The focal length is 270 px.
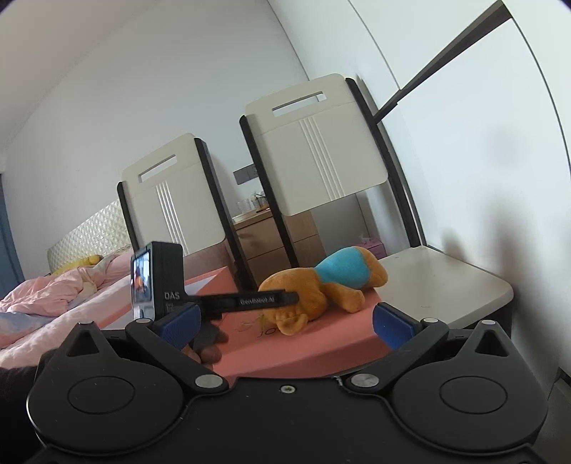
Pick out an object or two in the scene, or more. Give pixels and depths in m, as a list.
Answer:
- lid (314,346): 0.316 m

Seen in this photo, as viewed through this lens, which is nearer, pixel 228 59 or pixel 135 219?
pixel 135 219

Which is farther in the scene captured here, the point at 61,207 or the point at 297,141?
the point at 61,207

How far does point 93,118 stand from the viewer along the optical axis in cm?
152.2

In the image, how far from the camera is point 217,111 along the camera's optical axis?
1.475m

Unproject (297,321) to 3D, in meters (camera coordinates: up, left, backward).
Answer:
(-0.114, -0.012, -0.360)

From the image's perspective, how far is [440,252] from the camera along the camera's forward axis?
0.516 meters

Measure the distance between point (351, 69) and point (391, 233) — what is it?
639 mm

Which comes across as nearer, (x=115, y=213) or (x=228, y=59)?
(x=228, y=59)

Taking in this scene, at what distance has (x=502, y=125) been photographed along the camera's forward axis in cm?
21.9

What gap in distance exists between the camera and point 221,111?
1.474 metres

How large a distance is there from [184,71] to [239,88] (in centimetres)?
44.2

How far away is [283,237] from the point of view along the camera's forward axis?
67.1 cm

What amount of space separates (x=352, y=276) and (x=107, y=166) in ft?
6.399

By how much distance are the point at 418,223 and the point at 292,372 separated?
0.508 meters

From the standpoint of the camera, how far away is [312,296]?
37.2 cm

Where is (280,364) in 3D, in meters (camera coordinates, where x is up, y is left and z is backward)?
(-0.153, 0.011, -0.304)

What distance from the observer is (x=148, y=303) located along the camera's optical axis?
220mm
